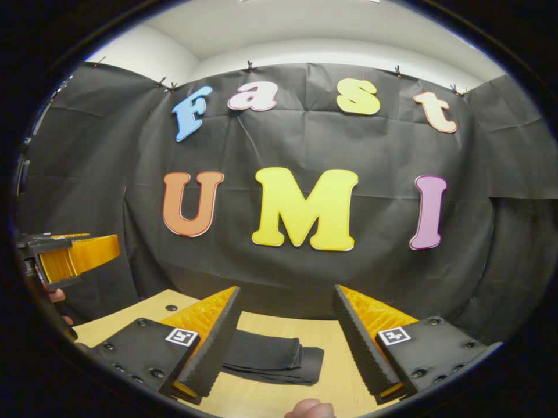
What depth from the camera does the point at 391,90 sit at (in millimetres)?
585

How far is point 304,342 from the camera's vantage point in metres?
0.462

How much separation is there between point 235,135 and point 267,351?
0.881m

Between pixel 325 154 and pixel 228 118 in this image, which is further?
pixel 228 118

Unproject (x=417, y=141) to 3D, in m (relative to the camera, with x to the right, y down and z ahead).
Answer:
(0.546, -0.314, 0.540)

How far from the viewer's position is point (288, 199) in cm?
62.7

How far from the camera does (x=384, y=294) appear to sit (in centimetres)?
56.1

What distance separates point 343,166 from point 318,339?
2.265 ft

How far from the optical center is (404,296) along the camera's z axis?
551mm

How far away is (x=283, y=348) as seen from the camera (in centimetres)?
40.4

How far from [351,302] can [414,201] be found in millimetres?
605

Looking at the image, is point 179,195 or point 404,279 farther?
point 179,195

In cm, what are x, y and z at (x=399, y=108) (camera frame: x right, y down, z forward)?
(51.7, -50.8, 57.3)

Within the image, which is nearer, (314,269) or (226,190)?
(314,269)

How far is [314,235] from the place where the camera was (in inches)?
23.73

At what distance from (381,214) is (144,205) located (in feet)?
3.107

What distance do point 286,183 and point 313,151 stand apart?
0.166m

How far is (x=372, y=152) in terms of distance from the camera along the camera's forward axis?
579 mm

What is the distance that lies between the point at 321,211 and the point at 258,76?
0.825 metres

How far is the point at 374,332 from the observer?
0.215ft

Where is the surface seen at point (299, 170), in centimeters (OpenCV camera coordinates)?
(7.1, -15.1, 63.4)
